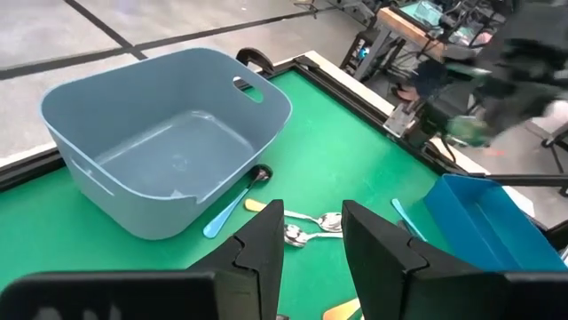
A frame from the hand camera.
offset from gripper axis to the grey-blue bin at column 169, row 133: left 19.3 cm; down 5.4 cm
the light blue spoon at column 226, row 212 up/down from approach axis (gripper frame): down 14.3 cm
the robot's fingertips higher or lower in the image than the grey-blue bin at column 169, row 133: lower
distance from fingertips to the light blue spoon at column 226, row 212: 30.5 cm
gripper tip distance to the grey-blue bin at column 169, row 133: 39.3 cm
